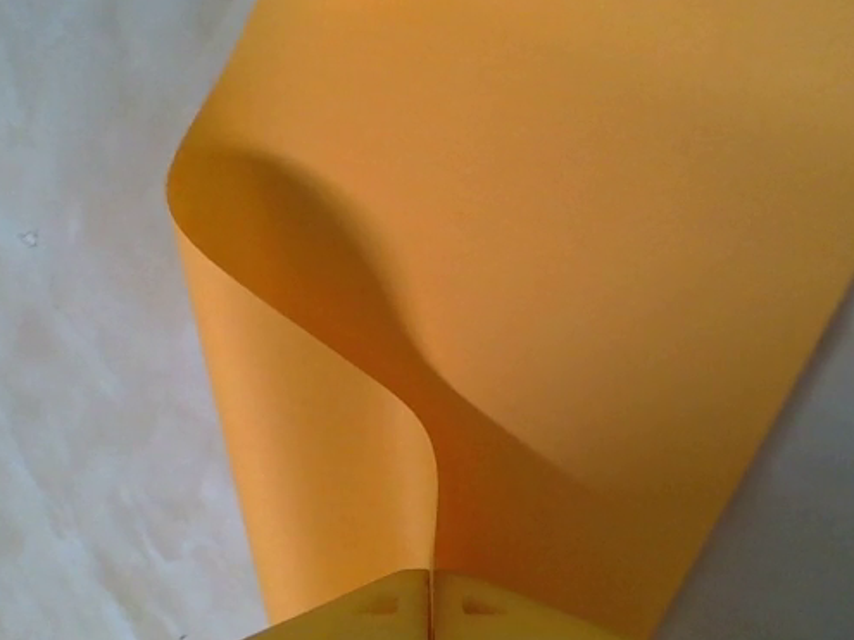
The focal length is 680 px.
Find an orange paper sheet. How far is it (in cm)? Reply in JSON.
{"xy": [532, 200], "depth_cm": 8.7}
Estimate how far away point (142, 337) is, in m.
0.135
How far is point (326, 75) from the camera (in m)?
0.099
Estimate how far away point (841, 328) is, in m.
0.074
